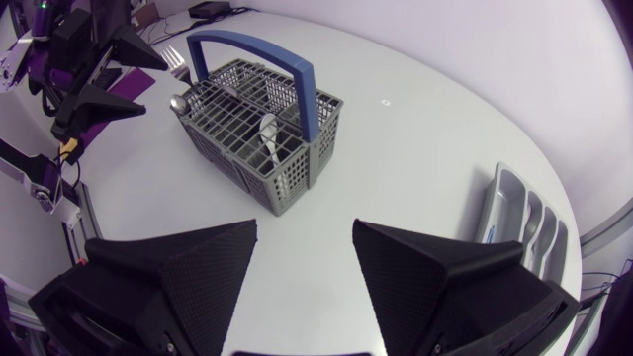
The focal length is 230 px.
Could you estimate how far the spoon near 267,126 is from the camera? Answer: 25.6 centimetres
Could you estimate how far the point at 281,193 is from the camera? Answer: 27.5 centimetres
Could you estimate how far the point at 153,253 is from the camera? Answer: 4.7 centimetres
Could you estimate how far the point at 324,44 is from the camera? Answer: 60.1 centimetres
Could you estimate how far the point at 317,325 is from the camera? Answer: 23.8 centimetres
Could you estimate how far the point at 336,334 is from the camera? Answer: 23.0 centimetres
